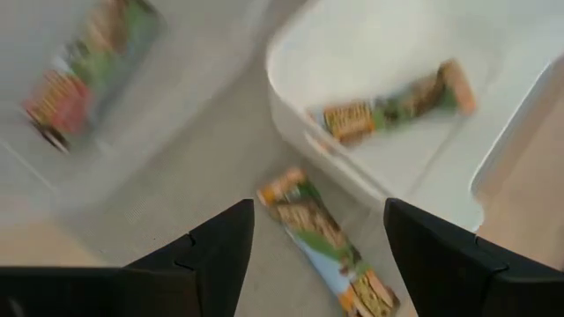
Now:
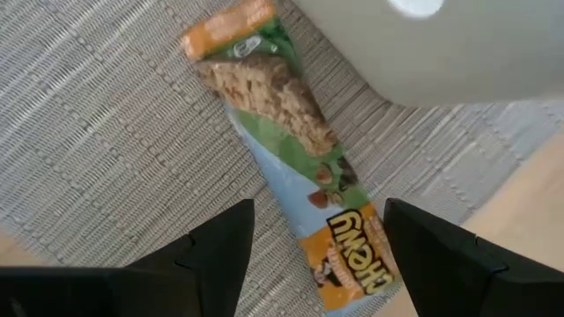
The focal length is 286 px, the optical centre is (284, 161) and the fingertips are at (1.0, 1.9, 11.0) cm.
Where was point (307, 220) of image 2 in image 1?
[340, 286]
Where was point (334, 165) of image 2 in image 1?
[349, 251]
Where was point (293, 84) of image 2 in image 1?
[320, 211]
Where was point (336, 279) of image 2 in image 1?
[359, 315]
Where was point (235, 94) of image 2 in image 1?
[292, 222]
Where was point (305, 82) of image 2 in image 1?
[325, 209]
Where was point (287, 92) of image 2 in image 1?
[318, 216]
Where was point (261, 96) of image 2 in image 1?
[305, 220]
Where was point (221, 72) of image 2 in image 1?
[282, 211]
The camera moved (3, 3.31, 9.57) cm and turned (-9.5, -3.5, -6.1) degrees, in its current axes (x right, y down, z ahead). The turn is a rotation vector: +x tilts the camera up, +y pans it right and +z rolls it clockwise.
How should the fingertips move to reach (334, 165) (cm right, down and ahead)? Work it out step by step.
In image 1: (349, 251)
Lens distortion: small
Without the rotation = (349, 251) rotated by (9.5, 3.5, 6.1) degrees = (357, 209)
Parallax in y = 209 - 165 = 44 px
Pixels from centre = 209 - 161 = 48 px
Depth = (focal length * move down - pixels from centre * move ahead) / parallax = (286 * 3.31 - 48 * 9.57) / 44 = (946.66 - 459.36) / 44 = 487.3 / 44 = 11.1 cm
Right of the camera = (x - centre x) * depth / focal length = (334 - 284) * 11.1 / 286 = 1.9 cm
Down from the camera = (y - centre y) * depth / focal length = (165 - 161) * 11.1 / 286 = 0.2 cm
From the fingertips = (right, down, depth) - fingertips = (1.9, 0.2, 11.1) - (1.0, 1.9, 11.0) = (0.9, -1.7, 0.1) cm
Between the fingers? maybe
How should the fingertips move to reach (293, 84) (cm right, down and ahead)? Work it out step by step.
In image 1: (320, 211)
Lens distortion: small
Without the rotation = (320, 211) rotated by (9.5, 3.5, 6.1) degrees = (334, 168)
Parallax in y = 168 - 84 = 84 px
Pixels from centre = 168 - 161 = 7 px
Depth = (focal length * move down - pixels from centre * move ahead) / parallax = (286 * 3.31 - 7 * 9.57) / 84 = (946.66 - 66.99) / 84 = 879.67 / 84 = 10.5 cm
Right of the camera = (x - centre x) * depth / focal length = (293 - 284) * 10.5 / 286 = 0.3 cm
Down from the camera = (y - centre y) * depth / focal length = (84 - 161) * 10.5 / 286 = -2.8 cm
From the fingertips = (right, down, depth) - fingertips = (0.3, -2.8, 10.5) - (1.0, 1.9, 11.0) = (-0.7, -4.7, -0.5) cm
Between the fingers? no
